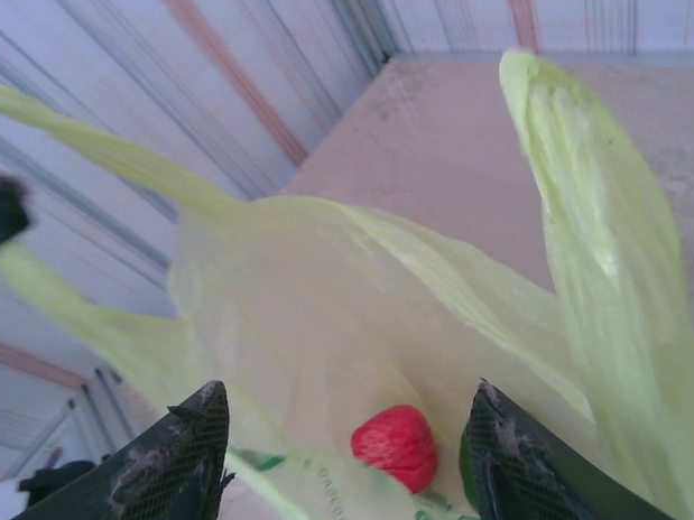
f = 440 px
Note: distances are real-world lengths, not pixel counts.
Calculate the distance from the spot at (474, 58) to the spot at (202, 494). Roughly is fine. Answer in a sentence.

The distance is about 74cm.

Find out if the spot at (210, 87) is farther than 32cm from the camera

Yes.

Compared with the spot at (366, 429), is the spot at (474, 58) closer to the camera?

No.

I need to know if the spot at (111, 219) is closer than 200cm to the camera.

Yes.

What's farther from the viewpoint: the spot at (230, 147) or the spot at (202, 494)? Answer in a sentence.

It's the spot at (230, 147).

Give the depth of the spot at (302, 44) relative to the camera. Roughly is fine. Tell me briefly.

74cm from the camera.

